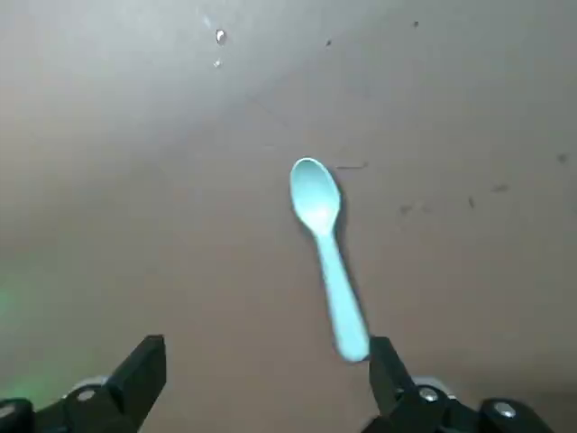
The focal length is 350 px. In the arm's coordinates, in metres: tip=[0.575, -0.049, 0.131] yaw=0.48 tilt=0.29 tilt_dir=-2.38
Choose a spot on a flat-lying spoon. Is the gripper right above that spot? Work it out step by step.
Flat-lying spoon: pixel (326, 253)
Where the gripper would land: (324, 257)
Error right in the picture: about 0.002 m
Error up in the picture: about 0.004 m
Picture right, in the arm's axes = (cos(yaw), sin(yaw)) = (cos(0.48), sin(0.48)) = (0.887, 0.462)
Picture up, in the arm's axes = (-sin(yaw), cos(yaw)) = (-0.462, 0.887)
Move = error right * picture right + error up * picture up = 0.002 * (0.887, 0.462) + 0.004 * (-0.462, 0.887) = (0.000, 0.004) m
New position = tip + move = (0.575, -0.049) + (0.000, 0.004) = (0.575, -0.045) m
Length of the move = sqrt(0.000^2 + 0.004^2) = 0.004 m
Lined up (within 0.02 m)? 0.004 < 0.02, so yes
